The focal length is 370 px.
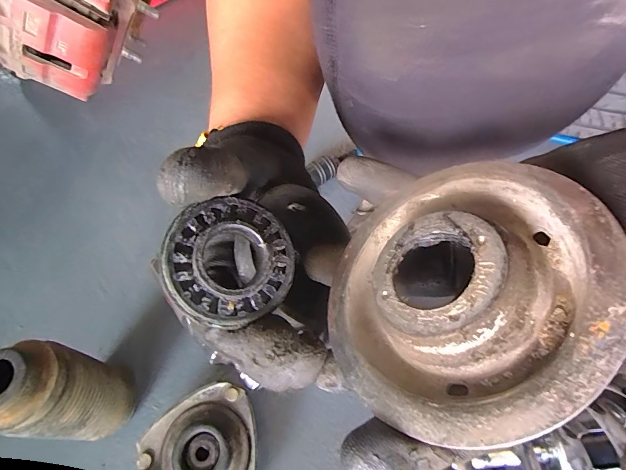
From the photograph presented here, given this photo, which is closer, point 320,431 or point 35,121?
point 320,431

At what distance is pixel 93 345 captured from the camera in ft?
1.494

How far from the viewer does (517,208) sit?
13.8 centimetres

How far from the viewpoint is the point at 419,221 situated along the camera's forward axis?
5.55 inches

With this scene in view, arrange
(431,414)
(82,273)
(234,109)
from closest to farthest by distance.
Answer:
(431,414) → (234,109) → (82,273)

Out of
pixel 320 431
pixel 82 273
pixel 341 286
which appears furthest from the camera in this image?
pixel 82 273

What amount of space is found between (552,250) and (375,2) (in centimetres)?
10.5

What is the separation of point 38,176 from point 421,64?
0.684 m

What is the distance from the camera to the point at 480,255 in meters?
0.119

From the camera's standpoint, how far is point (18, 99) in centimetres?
69.1

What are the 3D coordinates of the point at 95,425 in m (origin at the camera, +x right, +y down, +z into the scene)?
(-0.213, 0.186, 0.355)

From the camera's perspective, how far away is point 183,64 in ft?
2.405

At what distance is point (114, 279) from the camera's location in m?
0.518

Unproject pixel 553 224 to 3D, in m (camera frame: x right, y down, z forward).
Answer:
(0.079, -0.004, 0.124)

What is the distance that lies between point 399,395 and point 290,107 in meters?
0.202

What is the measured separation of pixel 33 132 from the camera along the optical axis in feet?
2.131

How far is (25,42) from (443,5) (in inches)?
16.39

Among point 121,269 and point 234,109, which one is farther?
point 121,269

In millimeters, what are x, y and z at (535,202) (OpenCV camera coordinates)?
(76, -11, 130)

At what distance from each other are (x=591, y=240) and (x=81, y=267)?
592 millimetres

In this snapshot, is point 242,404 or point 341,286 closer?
point 341,286

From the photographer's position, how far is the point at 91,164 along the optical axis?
0.636 meters

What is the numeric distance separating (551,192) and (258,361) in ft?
0.375
